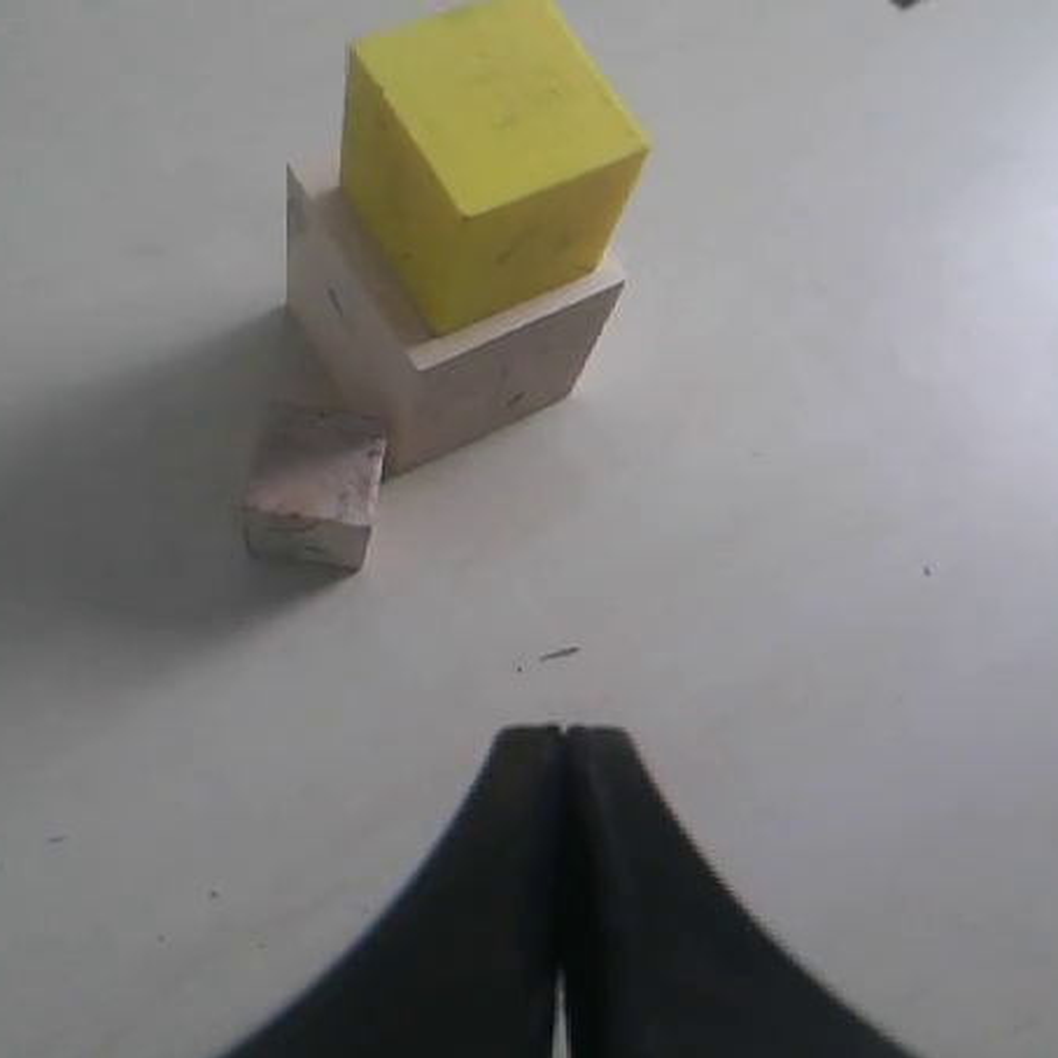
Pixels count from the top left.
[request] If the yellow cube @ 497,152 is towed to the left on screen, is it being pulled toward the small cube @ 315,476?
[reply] Yes
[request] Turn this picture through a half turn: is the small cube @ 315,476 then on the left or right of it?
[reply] Right
